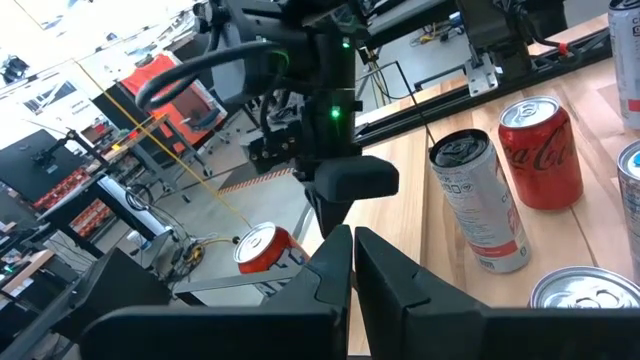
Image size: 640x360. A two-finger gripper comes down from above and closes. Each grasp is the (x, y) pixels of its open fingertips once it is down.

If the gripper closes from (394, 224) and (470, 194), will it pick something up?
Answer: No

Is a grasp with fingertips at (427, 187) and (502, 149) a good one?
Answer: Yes

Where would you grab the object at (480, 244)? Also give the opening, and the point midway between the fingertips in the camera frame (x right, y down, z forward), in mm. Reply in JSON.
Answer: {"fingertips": [[429, 186], [510, 157]], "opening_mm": 77, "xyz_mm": [140, -10, 310]}

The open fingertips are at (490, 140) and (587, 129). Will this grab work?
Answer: Yes

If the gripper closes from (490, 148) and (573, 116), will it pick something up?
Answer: Yes

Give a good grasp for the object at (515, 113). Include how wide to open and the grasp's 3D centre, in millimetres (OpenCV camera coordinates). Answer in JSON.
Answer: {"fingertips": [[491, 146], [583, 121]], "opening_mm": 86, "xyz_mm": [228, -52, 346]}

